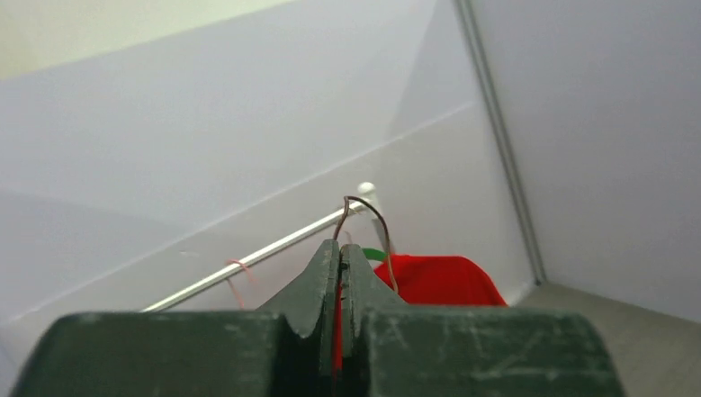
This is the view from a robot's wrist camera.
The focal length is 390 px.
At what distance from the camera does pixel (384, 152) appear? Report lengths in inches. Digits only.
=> 36.4
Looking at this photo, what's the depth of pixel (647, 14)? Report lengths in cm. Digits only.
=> 70.9
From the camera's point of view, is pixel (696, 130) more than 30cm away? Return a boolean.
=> true
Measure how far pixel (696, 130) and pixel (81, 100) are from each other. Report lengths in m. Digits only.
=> 1.092
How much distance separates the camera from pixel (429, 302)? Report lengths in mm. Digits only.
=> 707
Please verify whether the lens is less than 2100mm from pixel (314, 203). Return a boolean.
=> true
